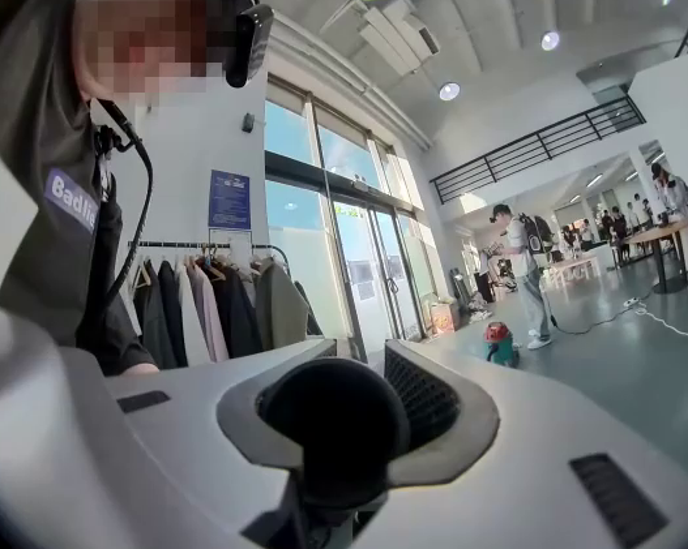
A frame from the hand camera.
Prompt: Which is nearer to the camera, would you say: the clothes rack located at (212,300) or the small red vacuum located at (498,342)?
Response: The clothes rack

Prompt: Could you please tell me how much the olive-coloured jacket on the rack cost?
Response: I'm sorry, but the photo can't tell me what the jacket cost.

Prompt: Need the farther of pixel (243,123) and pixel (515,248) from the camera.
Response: Pixel (515,248)

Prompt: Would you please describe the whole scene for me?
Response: This is a bright, high-ceilinged indoor space with tall windows and glass doors, and a rack of clothes stands near the wall. A person is close to the camera on the left, while another stands farther away near a small red and green machine on the floor. More people and tables can be seen in the background, below a balcony with a black railing.

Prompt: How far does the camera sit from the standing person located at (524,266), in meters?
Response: 1.64 m

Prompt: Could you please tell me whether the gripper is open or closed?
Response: It appears to be open.

